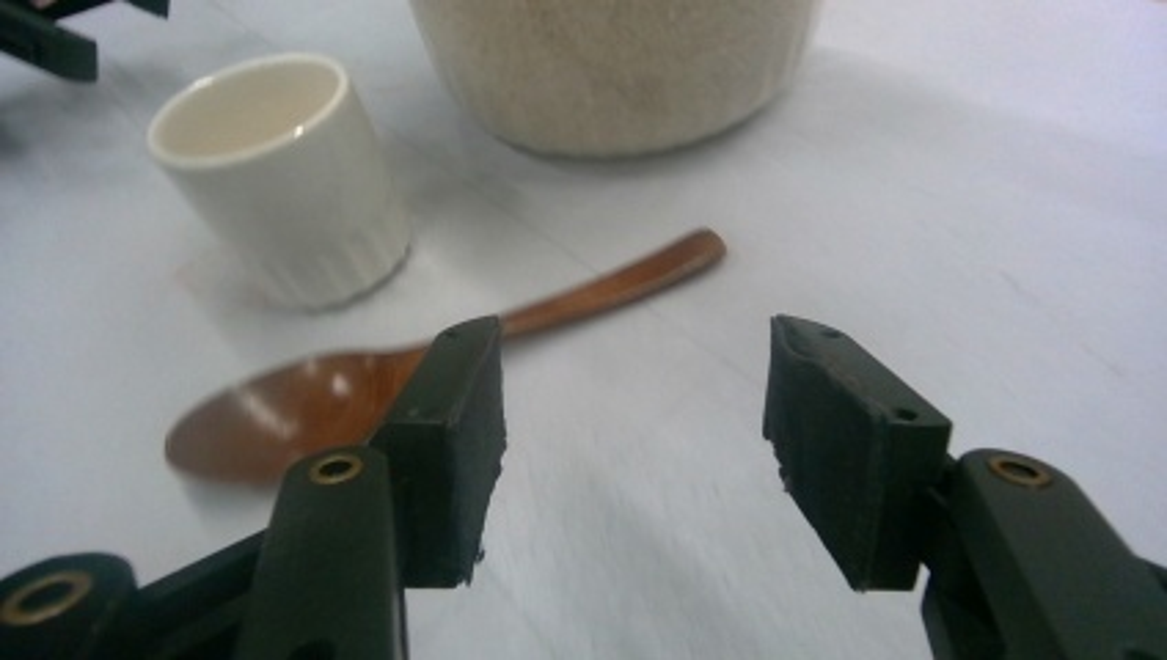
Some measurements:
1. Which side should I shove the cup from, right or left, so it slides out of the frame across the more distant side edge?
left
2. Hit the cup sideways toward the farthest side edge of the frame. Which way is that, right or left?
right
